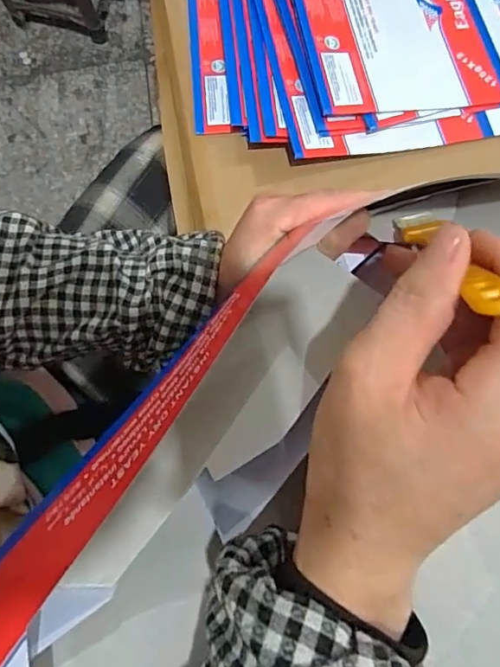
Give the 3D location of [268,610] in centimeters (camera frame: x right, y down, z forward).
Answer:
(0.6, 8.0, 17.4)

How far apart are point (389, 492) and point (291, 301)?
10.7 centimetres

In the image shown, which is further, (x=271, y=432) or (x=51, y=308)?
(x=51, y=308)

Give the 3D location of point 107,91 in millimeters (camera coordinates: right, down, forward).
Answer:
(-391, -673, 1274)

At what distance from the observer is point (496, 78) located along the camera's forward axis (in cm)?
45.9

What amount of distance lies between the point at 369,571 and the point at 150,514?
0.337 ft

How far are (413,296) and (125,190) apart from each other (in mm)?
388

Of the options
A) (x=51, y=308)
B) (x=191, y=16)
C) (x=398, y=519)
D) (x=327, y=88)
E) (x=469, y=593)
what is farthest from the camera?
(x=191, y=16)

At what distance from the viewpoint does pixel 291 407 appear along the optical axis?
224 millimetres

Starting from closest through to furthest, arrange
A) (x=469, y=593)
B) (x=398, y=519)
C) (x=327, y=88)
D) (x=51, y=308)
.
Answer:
(x=398, y=519) → (x=469, y=593) → (x=51, y=308) → (x=327, y=88)

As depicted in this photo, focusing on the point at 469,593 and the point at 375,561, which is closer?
the point at 375,561

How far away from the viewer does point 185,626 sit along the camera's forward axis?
0.248m

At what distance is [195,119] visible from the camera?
0.471 m

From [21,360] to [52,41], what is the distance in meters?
1.356

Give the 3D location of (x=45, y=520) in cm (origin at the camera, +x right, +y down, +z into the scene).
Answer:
(-9.3, 8.0, 25.3)

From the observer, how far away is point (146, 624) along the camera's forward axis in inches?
9.67

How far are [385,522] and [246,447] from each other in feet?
0.248

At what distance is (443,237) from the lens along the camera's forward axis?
0.161 m

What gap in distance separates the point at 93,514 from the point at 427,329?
0.542 ft

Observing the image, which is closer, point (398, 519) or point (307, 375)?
point (398, 519)

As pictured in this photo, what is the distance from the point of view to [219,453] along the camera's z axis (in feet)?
0.773

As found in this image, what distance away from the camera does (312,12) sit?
428mm

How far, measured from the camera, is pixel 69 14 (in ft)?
4.133
